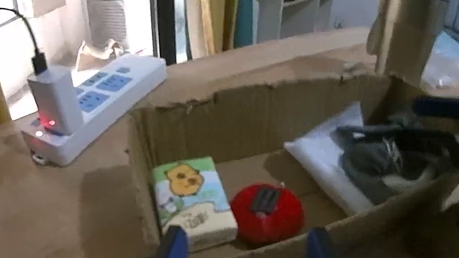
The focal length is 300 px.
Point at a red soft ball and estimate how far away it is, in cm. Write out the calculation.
Location: (258, 228)
Edges: (236, 220), (300, 203)
Size in the image = √((300 − 236)² + (220 − 203)²) = 66 px
Actual size ≈ 4.5 cm
Depth = focal length × actual size ÷ size in the image = 300 × 4.5 ÷ 66 = 20.5 cm
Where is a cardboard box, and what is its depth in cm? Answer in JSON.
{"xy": [242, 126], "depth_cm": 24.3}
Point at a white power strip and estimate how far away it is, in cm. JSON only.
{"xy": [111, 93], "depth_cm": 29.8}
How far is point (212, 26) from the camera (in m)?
0.896
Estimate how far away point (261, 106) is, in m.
0.239
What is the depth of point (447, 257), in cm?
17.4
